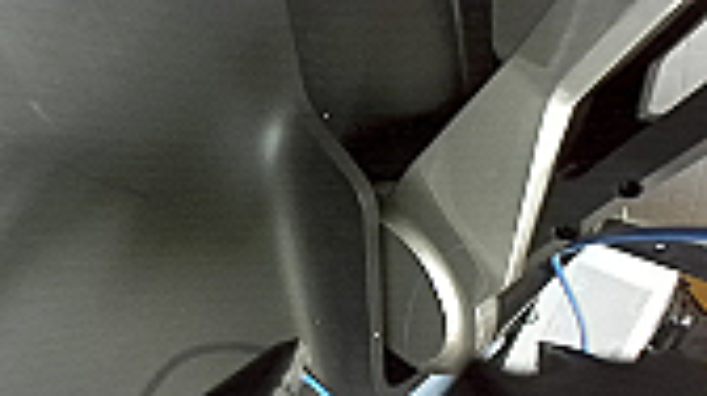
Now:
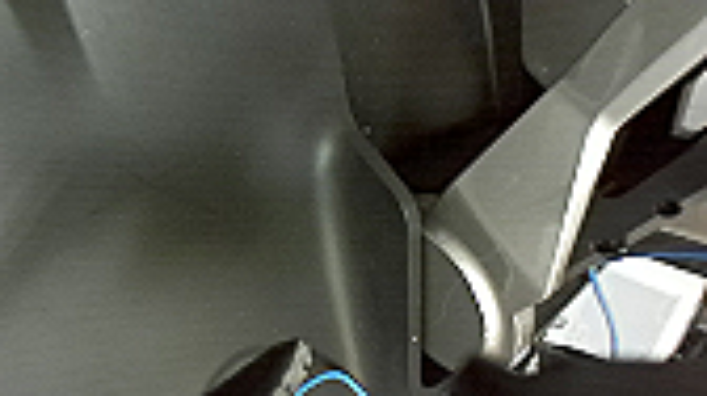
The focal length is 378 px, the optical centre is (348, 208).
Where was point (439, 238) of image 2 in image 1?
[396, 225]
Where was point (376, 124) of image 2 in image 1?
[335, 111]
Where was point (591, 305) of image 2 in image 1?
[557, 296]
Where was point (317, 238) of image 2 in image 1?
[269, 229]
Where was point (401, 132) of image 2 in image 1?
[365, 119]
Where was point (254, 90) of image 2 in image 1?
[191, 65]
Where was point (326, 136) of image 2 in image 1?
[276, 119]
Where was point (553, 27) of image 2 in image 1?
[522, 11]
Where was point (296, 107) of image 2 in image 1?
[241, 85]
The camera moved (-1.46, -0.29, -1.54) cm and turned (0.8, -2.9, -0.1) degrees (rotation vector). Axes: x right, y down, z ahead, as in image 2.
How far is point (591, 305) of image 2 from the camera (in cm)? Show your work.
Same point in image 1: (557, 296)
Lens distortion: small
Without the rotation = (557, 296) rotated by (-0.8, 2.9, 0.1) degrees = (583, 305)
Shift in x = 583 - 591 = -8 px, too small to triangulate
Estimated depth ≈ 86.3 cm
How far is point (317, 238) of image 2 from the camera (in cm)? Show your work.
Same point in image 1: (269, 229)
Lens distortion: small
Without the rotation = (269, 229) rotated by (-0.8, 2.9, 0.1) degrees = (289, 234)
Shift in x = 289 - 317 = -28 px
Pixels from centre = 289 - 348 = -59 px
Depth = (focal length · move right - pixels from centre · move ahead) / shift = (378 · (-1.46) - (-59) · (-1.54)) / (-28) = (-551.88 - 90.86) / (-28) = -642.74 / (-28) = 23.0 cm
